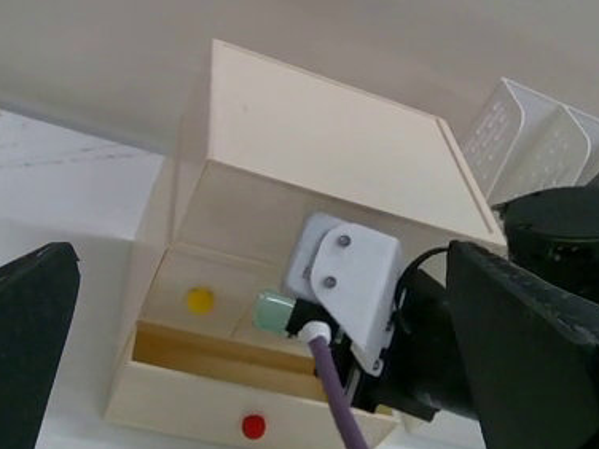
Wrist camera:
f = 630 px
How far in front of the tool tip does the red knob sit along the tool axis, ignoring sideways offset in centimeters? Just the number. 8.0
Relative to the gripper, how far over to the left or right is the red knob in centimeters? 1.5 left
